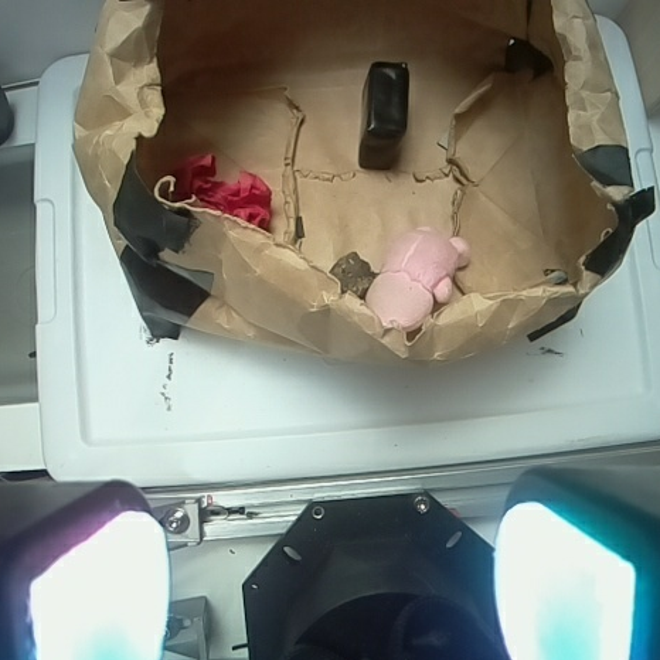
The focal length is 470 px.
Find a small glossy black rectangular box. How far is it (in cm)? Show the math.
Position in the image: (383, 114)
Edges: (380, 170), (388, 63)
Size in the image = √((388 − 380)² + (170 − 63)²) = 107 px
Real size ≈ 6.0 cm
Depth = focal length × real size / size in the image = 470 × 6.0 / 107 = 26.4 cm
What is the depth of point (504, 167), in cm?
29.3
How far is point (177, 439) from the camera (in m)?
0.284
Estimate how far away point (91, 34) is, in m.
0.298
